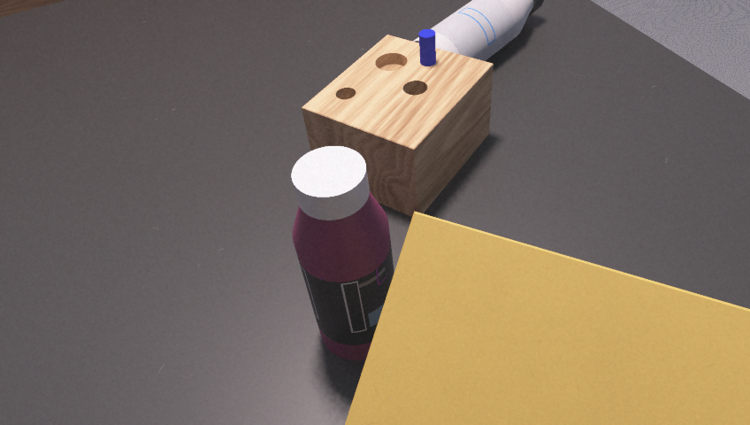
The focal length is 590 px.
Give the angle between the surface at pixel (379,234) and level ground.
approximately 69°

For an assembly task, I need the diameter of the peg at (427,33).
approximately 1 centimeter

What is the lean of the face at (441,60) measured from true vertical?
approximately 90°

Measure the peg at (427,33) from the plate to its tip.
approximately 2 centimeters

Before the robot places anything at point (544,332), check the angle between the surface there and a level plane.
approximately 35°

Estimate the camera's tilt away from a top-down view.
approximately 44°

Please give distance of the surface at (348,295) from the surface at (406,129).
approximately 12 centimeters

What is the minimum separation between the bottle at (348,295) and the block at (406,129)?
approximately 6 centimeters

